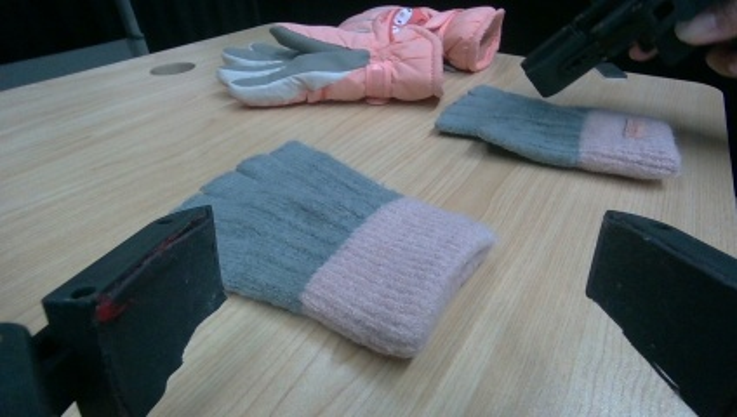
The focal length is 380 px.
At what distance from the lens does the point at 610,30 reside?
8.77 inches

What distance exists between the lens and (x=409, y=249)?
0.526 ft

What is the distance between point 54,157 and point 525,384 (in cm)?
33.1

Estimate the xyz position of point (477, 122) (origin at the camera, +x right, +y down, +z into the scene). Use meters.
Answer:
(0.079, -0.063, 0.276)

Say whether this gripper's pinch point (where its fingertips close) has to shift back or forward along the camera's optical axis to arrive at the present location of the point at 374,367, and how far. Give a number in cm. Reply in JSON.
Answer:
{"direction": "forward", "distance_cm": 2.5}

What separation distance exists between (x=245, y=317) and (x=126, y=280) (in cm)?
10.1

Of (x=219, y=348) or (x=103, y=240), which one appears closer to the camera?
(x=219, y=348)

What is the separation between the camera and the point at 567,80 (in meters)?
0.25

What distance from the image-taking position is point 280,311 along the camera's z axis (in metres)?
0.16

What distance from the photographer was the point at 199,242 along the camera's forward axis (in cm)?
8.4

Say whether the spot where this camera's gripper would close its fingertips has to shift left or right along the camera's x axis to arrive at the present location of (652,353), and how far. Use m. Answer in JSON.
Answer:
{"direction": "right", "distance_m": 0.047}

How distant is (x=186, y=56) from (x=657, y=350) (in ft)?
1.80

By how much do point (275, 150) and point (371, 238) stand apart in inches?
4.51

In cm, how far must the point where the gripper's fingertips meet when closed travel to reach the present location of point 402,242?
5.1

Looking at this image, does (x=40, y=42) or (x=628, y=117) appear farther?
(x=40, y=42)

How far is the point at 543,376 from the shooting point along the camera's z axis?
0.440 feet

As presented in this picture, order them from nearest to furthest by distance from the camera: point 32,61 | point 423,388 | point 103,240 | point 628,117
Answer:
point 423,388
point 103,240
point 628,117
point 32,61

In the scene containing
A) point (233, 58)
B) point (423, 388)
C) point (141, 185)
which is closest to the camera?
point (423, 388)

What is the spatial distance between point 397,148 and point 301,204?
0.322ft

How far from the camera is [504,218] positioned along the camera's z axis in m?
0.21

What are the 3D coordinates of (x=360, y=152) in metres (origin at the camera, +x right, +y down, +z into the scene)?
(-0.006, -0.040, 0.267)

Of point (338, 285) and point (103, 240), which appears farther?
point (103, 240)

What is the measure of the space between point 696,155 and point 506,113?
0.418 feet

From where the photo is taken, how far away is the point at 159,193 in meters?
0.23

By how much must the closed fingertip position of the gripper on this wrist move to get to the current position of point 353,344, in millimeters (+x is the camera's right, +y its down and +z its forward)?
(-15, 45, 32)

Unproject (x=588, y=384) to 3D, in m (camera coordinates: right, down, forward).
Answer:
(0.077, 0.062, 0.131)

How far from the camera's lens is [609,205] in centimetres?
21.3
